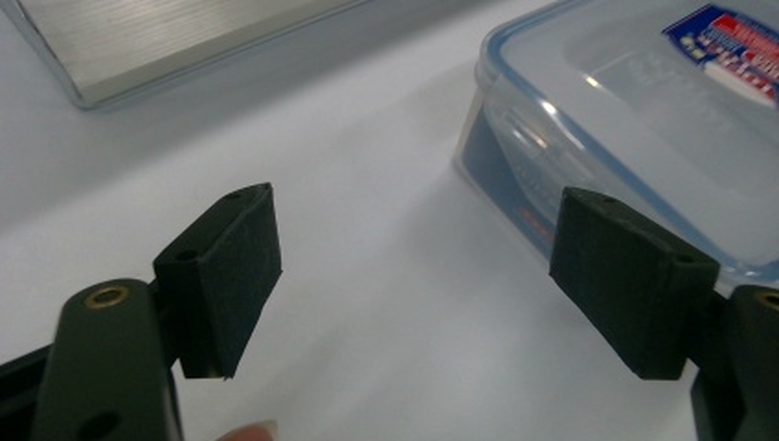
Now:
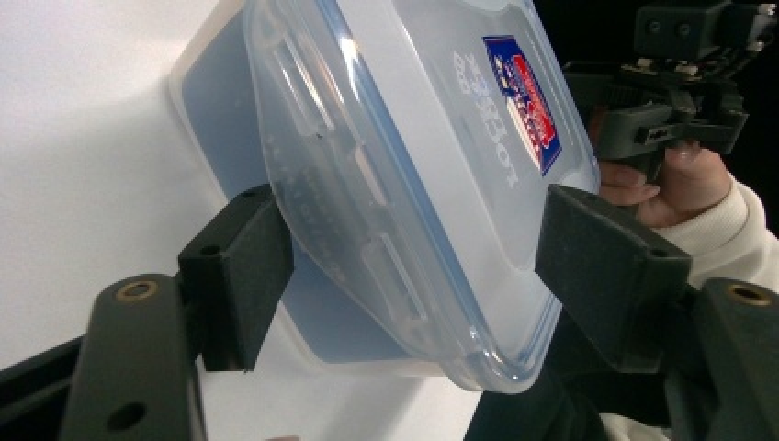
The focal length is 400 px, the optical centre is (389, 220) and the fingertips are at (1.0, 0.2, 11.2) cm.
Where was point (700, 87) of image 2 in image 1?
out of view
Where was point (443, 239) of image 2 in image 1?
[640, 186]
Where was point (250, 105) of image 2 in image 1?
[501, 154]
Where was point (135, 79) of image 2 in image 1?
[437, 166]
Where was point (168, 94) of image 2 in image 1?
[456, 166]
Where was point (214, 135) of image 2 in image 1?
[487, 178]
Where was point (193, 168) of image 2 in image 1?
[480, 203]
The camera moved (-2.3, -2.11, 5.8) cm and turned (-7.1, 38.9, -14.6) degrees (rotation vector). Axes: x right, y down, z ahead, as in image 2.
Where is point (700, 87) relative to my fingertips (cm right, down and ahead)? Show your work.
In image 1: out of view, so can't triangulate
Estimated depth ≈ 23.1 cm
Right of the camera ≈ 18.2 cm
Down from the camera ≈ -7.8 cm
From the fingertips = (right, down, depth) - fingertips = (18.2, -7.8, 23.1) - (1.0, 0.2, 11.2) = (17.2, -8.0, 11.9) cm
If I closed now, would that point be between the fingertips? no
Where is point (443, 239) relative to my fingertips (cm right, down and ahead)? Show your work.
In image 1: (640, 186)
Lens distortion: small
Corrected for the turn = (640, 186) rotated by (7.1, -38.9, 14.6) degrees = (351, 166)
Parallax in x = 351 - 443 = -92 px
Pixels from centre = 351 - 389 = -38 px
Depth = (focal length * move right - pixels from centre * move ahead) / parallax = (400 * (-2.3) - (-38) * 5.8) / (-92) = (-920 - (-220.4)) / (-92) = -699.6 / (-92) = 7.6 cm
Right of the camera = (x - centre x) * depth / focal length = (443 - 389) * 7.6 / 400 = 1.0 cm
Down from the camera = (y - centre y) * depth / focal length = (239 - 220) * 7.6 / 400 = 0.4 cm
From the fingertips = (right, down, depth) - fingertips = (1.0, 0.4, 7.6) - (1.0, 0.2, 11.2) = (0.0, 0.2, -3.6) cm
If I closed now, would that point be between the fingertips? maybe
